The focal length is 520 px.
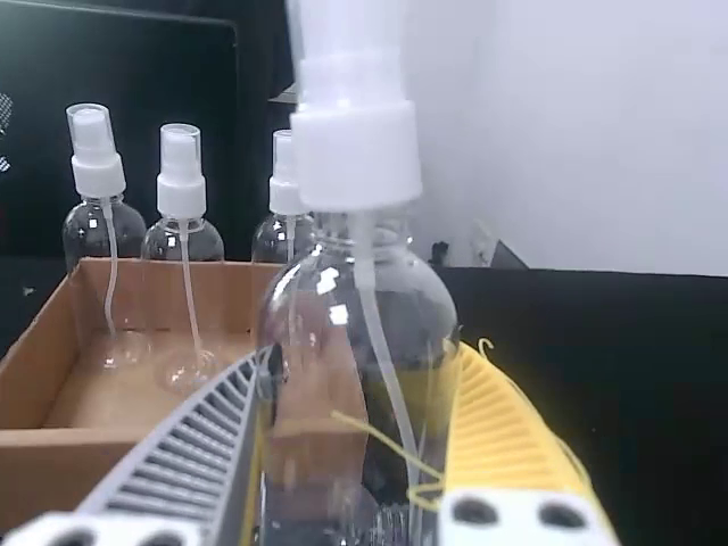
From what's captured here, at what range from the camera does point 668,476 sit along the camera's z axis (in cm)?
29.6

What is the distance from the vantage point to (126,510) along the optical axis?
79 millimetres

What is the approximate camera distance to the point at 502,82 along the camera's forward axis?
5.173 feet

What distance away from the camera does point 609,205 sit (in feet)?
3.878

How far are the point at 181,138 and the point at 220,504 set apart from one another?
0.187m

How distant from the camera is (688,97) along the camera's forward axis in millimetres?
995

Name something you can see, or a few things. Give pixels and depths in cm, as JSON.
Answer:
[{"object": "white wall", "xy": [603, 137], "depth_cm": 120.4}]

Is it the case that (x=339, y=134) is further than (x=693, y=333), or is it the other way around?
(x=693, y=333)

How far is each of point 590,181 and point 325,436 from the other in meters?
1.296

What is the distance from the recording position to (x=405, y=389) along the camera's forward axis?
0.328 feet

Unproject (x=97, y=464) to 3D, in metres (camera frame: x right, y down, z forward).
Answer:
(-0.099, 0.078, 0.205)

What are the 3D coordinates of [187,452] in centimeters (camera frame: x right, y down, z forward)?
(-2.9, 3.3, 9.2)

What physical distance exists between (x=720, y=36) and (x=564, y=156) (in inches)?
17.36

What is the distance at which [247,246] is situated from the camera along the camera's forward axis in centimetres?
67.2

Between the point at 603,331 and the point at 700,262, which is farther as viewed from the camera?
the point at 700,262

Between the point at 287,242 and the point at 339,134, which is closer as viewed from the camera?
the point at 339,134

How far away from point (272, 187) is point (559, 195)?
1232 mm

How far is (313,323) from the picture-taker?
99 millimetres
